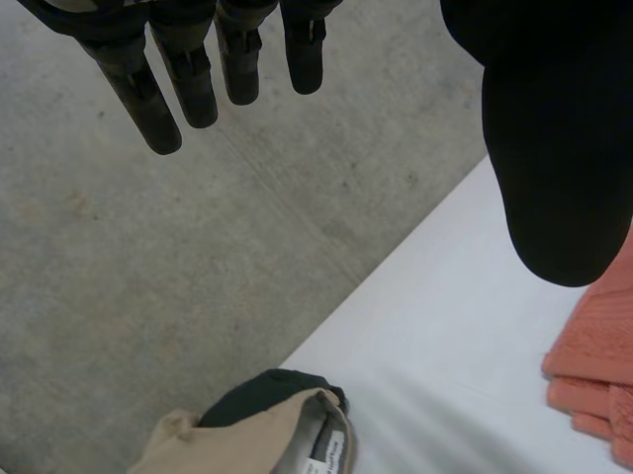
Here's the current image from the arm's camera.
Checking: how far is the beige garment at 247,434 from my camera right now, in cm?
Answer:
37 centimeters
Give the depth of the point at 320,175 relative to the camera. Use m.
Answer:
0.69 meters
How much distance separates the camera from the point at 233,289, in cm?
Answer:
65 centimeters
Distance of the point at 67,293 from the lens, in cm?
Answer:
58 centimeters
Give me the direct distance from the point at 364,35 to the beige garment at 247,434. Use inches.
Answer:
27 inches
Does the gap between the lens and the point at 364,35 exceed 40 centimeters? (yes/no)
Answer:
yes
